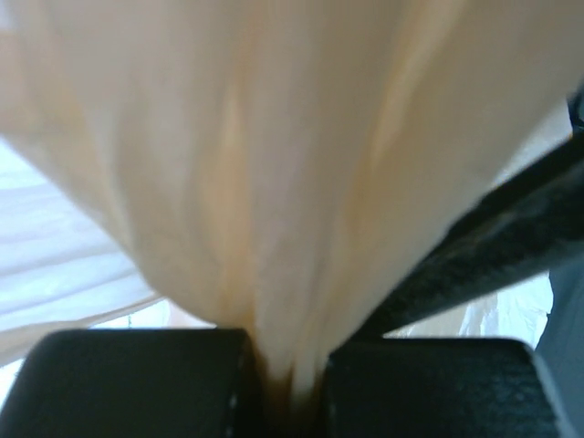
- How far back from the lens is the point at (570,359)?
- ~27.8 cm
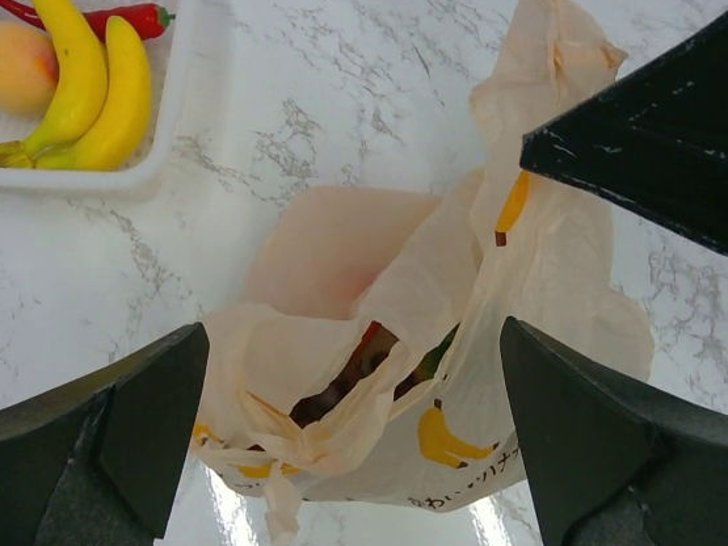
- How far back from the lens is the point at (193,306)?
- ~44.6 cm
